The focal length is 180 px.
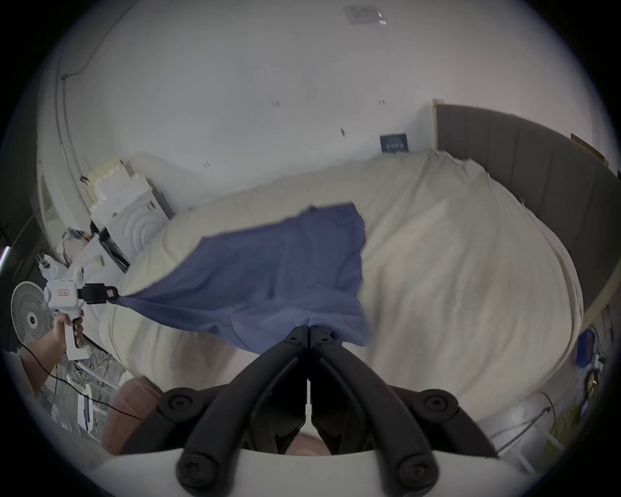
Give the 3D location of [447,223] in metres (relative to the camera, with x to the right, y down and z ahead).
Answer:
(0.353, -0.067, 0.387)

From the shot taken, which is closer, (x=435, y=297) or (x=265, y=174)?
(x=435, y=297)

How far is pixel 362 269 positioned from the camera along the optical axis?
36.5 centimetres

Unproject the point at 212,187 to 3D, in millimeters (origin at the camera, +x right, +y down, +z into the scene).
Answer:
(-768, -480, 1255)

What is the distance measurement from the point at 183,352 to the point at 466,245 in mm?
706

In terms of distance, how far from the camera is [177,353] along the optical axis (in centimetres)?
31.8

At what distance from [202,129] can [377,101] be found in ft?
3.79

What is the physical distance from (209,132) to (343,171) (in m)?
0.96

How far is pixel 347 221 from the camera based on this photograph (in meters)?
0.48

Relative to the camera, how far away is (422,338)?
0.784 feet

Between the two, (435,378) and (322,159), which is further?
(322,159)

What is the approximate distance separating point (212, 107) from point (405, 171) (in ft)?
4.02

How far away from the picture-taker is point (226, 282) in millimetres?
451

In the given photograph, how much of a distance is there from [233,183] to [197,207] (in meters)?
0.32

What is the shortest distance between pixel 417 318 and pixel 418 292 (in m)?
0.05

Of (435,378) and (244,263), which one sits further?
(244,263)

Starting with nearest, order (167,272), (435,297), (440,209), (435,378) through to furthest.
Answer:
(435,378) < (435,297) < (440,209) < (167,272)

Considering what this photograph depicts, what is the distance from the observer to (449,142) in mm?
670

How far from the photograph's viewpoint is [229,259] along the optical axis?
52.4 cm

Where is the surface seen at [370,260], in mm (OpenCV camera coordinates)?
(127, 24, 375)

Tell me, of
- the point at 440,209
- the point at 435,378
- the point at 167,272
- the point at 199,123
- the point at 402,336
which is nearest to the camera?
the point at 435,378

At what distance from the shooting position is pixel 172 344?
0.34 meters

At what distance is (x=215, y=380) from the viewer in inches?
10.33
